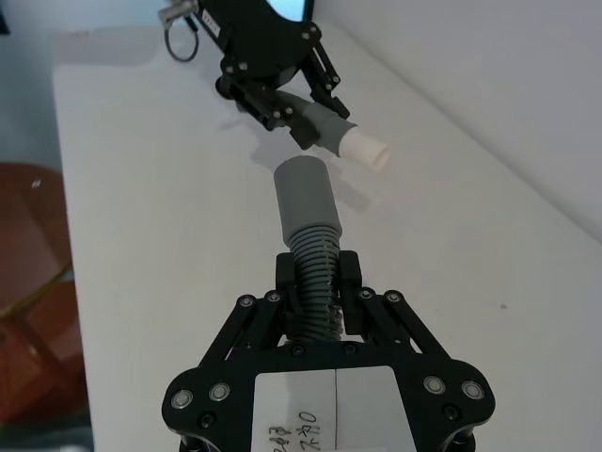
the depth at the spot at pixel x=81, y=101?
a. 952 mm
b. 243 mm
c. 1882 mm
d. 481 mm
d. 481 mm

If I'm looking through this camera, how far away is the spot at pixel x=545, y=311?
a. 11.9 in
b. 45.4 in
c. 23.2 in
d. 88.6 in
a. 11.9 in

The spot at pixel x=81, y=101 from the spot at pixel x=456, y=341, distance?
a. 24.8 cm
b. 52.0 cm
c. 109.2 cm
b. 52.0 cm

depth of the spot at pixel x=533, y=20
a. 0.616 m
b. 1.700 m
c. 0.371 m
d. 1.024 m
c. 0.371 m

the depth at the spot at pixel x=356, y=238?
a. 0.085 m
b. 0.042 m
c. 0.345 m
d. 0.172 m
c. 0.345 m

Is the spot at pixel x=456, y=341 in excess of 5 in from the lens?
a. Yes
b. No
a. Yes

